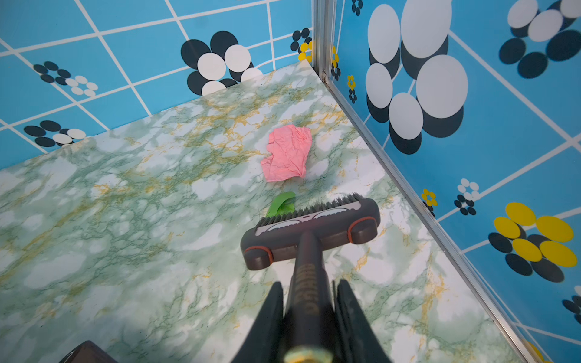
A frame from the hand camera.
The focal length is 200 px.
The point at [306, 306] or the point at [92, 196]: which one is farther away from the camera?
The point at [92, 196].
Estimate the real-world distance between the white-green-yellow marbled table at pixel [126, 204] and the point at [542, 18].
About 0.580 metres.
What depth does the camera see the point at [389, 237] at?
About 0.320 metres.
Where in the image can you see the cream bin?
Not in view.
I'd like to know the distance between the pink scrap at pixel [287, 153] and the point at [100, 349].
About 0.359 metres.
